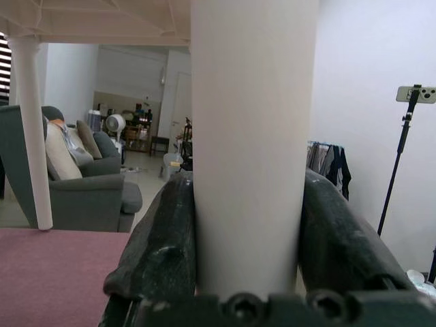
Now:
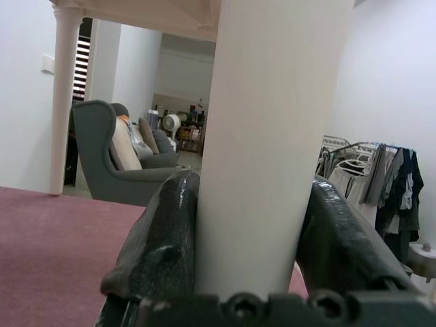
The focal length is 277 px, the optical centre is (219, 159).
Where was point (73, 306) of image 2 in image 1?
out of view
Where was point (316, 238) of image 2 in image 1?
on the gripper
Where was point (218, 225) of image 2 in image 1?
moved
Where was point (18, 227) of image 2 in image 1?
out of view
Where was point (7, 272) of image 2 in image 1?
out of view
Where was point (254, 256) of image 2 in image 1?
moved
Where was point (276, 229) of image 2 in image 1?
moved
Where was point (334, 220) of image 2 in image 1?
on the gripper
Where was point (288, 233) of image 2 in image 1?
on the gripper
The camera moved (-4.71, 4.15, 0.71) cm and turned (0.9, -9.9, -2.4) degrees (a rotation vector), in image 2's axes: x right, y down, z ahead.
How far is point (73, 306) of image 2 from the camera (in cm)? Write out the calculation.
In image 1: out of view, so can't triangulate
Depth by eye ~ 30.9 cm
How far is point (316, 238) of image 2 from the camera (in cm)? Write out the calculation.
In image 1: it moves with the camera, so can't triangulate
Depth by eye ~ 6.7 cm
